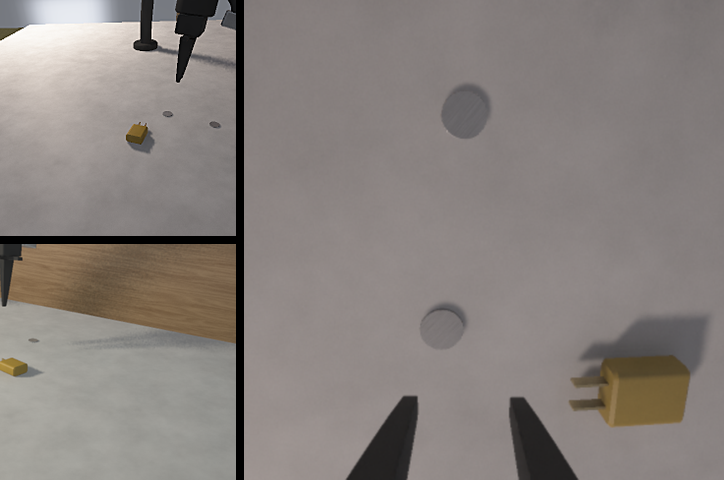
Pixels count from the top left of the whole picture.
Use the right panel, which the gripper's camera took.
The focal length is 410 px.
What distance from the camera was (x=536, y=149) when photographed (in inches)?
7.08

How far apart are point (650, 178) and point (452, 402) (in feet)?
0.467

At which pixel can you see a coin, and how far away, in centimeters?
[442, 329], 19.2 centimeters

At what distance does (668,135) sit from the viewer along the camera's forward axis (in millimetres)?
188

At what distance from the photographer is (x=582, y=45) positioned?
17.2 centimetres

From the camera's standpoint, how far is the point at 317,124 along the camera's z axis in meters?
0.163

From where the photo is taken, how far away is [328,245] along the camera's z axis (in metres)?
0.176

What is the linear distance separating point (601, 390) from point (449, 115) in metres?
0.151

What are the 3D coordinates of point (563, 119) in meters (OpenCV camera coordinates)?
(0.034, -0.051, 0.179)

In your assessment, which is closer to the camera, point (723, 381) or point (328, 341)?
point (328, 341)

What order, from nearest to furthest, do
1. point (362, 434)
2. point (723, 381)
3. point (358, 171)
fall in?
point (358, 171) → point (362, 434) → point (723, 381)

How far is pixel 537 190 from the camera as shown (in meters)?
0.185

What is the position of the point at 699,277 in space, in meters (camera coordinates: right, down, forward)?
(0.105, 0.018, 0.208)

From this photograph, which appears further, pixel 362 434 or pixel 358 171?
pixel 362 434

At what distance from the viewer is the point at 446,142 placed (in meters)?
0.173

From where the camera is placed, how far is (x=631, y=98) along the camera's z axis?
18.1cm

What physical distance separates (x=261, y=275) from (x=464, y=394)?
0.361 ft

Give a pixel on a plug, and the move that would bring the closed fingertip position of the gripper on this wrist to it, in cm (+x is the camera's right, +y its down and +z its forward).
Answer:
(637, 390), offset (7.7, 2.6, 8.8)
